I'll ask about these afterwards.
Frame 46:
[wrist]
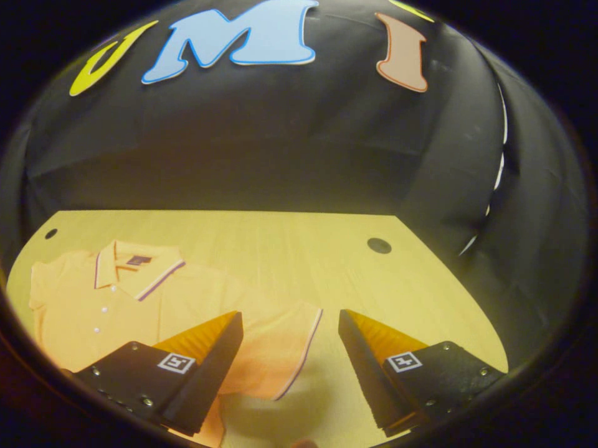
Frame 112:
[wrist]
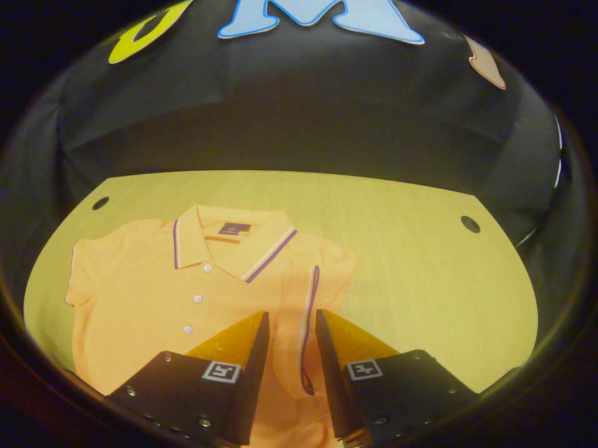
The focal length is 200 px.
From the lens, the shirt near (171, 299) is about 6.6 in away.
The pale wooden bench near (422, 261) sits 9.1 in from the camera.
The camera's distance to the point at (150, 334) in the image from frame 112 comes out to 5.1 in.
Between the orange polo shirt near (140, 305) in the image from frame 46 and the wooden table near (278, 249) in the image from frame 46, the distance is 9.5 in.
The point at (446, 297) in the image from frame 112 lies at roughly 7.2 in from the camera.
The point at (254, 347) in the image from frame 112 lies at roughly 3.5 in from the camera.
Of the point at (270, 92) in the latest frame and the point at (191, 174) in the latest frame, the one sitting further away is the point at (191, 174) in the latest frame.
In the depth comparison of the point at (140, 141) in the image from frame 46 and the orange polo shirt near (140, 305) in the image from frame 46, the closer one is the orange polo shirt near (140, 305) in the image from frame 46.
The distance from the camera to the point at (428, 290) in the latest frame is 7.7 in.
